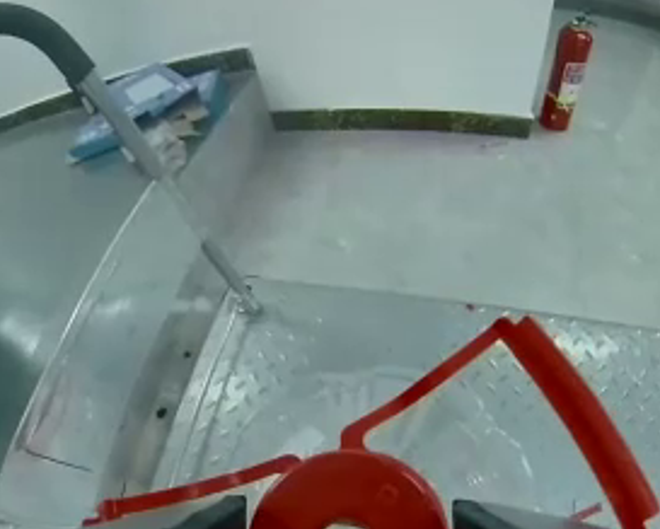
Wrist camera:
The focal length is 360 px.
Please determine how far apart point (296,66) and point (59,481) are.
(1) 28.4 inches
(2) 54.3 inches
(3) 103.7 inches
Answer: (2) 54.3 inches
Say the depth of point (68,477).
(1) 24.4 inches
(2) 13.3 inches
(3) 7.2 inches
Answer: (2) 13.3 inches
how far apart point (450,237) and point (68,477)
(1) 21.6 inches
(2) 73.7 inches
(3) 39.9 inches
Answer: (3) 39.9 inches
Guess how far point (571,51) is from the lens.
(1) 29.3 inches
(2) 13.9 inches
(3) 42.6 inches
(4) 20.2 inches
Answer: (3) 42.6 inches
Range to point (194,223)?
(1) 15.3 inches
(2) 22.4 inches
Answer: (2) 22.4 inches
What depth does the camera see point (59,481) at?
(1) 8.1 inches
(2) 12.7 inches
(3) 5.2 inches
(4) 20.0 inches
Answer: (2) 12.7 inches
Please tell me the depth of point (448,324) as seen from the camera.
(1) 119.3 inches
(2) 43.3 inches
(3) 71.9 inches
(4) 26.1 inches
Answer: (4) 26.1 inches
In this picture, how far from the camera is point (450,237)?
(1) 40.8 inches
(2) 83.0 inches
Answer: (1) 40.8 inches
